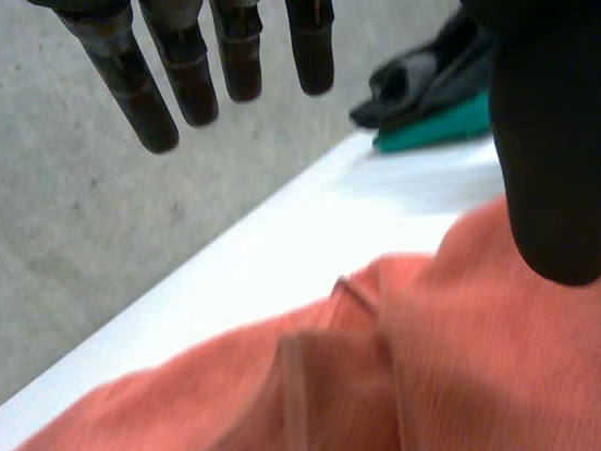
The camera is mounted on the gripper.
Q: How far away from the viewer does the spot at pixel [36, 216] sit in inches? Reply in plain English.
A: Depth: 21.8 inches.
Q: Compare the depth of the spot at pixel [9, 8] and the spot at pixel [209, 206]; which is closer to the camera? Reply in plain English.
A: The spot at pixel [9, 8], it seems.
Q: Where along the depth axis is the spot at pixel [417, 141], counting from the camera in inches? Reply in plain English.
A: The depth is 21.7 inches.
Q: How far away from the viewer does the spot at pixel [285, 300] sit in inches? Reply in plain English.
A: 15.1 inches from the camera.
